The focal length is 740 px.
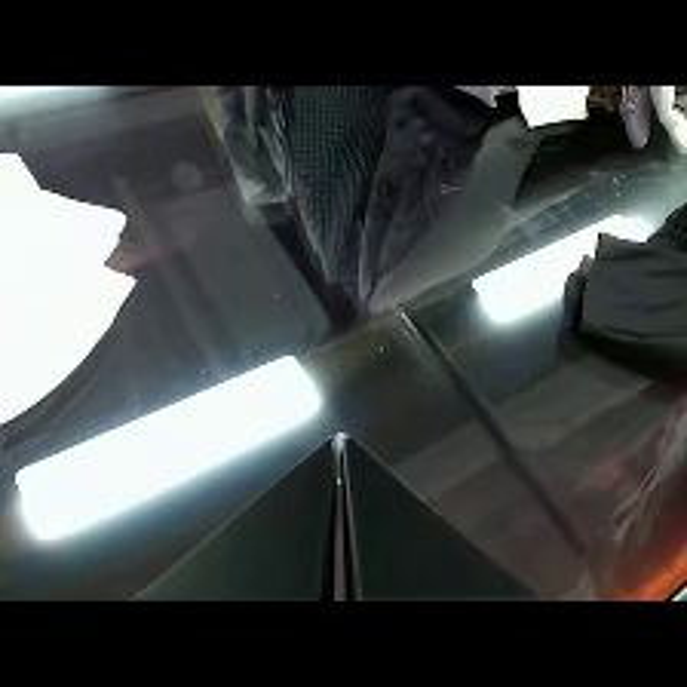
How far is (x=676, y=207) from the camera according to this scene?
0.877 metres

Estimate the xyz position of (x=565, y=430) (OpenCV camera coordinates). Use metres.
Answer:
(0.221, 0.068, 0.664)

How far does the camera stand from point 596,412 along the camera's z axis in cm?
68.3

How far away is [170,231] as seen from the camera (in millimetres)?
672

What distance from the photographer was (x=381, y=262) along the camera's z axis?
716mm

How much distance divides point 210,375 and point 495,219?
0.369 meters

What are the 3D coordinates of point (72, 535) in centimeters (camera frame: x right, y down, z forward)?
(-17.3, 12.5, 51.3)

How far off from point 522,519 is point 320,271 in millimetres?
284

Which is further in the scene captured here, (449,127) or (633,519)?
(449,127)

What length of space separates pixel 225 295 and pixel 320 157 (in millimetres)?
212

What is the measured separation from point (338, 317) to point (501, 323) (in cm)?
16.4

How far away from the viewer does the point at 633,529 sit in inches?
24.64

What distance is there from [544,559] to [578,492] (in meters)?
0.074

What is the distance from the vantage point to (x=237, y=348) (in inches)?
24.62

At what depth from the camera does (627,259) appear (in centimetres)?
78.0

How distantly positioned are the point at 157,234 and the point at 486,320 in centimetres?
31.8

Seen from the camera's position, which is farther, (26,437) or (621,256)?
(621,256)

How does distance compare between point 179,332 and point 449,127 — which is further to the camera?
point 449,127

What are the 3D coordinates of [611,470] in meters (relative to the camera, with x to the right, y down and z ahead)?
(0.258, 0.103, 0.653)

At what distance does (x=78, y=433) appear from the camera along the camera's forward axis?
0.552m

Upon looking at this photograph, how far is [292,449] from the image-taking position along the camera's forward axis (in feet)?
1.932
